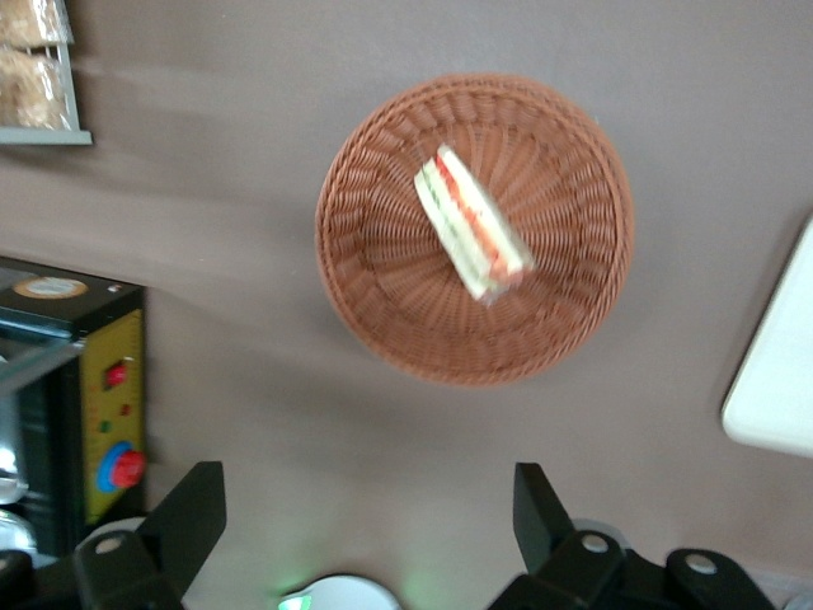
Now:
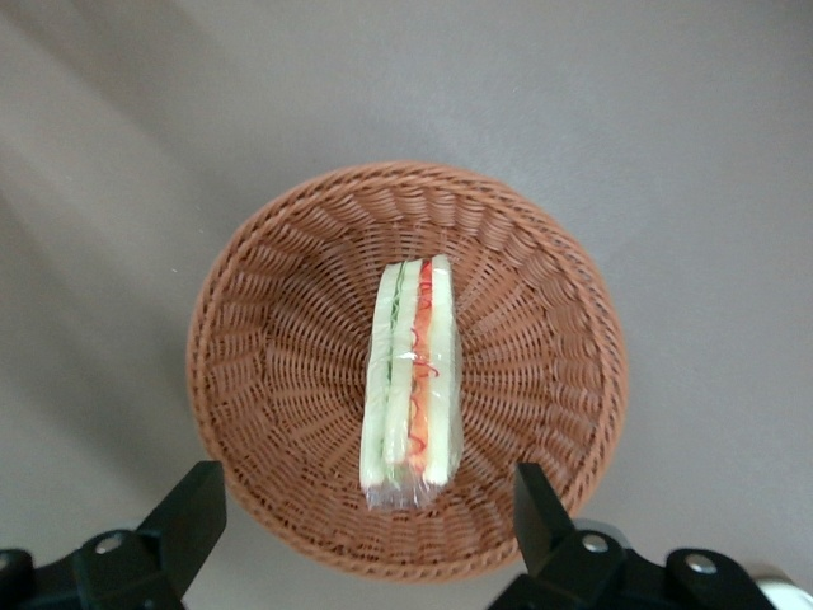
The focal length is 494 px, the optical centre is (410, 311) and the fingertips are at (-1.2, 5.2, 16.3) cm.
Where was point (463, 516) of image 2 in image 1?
[566, 303]
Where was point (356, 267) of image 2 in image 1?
[397, 191]
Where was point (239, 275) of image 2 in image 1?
[333, 242]
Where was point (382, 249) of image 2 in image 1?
[405, 169]
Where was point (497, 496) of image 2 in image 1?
[580, 275]
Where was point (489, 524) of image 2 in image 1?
[584, 295]
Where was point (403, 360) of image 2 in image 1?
[456, 219]
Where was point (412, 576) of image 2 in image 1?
[555, 355]
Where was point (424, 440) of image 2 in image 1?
[496, 252]
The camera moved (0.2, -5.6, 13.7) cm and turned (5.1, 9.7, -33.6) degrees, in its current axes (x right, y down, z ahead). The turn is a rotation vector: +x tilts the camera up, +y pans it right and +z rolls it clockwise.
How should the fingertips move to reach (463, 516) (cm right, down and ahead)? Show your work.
In image 1: (566, 303)
Lens distortion: small
Corrected for the turn = (566, 303) rotated by (-5.1, -9.7, 33.6) degrees = (450, 406)
Parallax in y = 406 - 516 = -110 px
Pixels from centre = 406 - 311 = 95 px
Depth = (focal length * move down - pixels from centre * move ahead) / parallax = (494 * (-5.6) - 95 * 13.7) / (-110) = (-2766.4 - 1301.5) / (-110) = -4067.9 / (-110) = 37.0 cm
Right of the camera = (x - centre x) * depth / focal length = (463 - 410) * 37.0 / 494 = 4.0 cm
Down from the camera = (y - centre y) * depth / focal length = (516 - 311) * 37.0 / 494 = 15.4 cm
Offset = (right, down, depth) - fingertips = (4.0, 15.4, 37.0) - (-1.2, 5.2, 16.3) = (5.2, 10.2, 20.7) cm
Between the fingers? no
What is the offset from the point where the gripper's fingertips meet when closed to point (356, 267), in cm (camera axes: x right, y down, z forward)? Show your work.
In image 1: (397, 191)
Lens distortion: small
Corrected for the turn = (397, 191) rotated by (-5.1, -9.7, 33.6) degrees = (374, 223)
Parallax in y = 223 - 267 = -44 px
Pixels from centre = 223 - 311 = -88 px
Depth = (focal length * move down - pixels from centre * move ahead) / parallax = (494 * (-5.6) - (-88) * 13.7) / (-44) = (-2766.4 - (-1205.6)) / (-44) = -1560.8 / (-44) = 35.5 cm
Right of the camera = (x - centre x) * depth / focal length = (356 - 410) * 35.5 / 494 = -3.9 cm
Down from the camera = (y - centre y) * depth / focal length = (267 - 311) * 35.5 / 494 = -3.2 cm
Offset = (right, down, depth) - fingertips = (-3.9, -3.2, 35.5) - (-1.2, 5.2, 16.3) = (-2.7, -8.4, 19.2) cm
Between the fingers? no
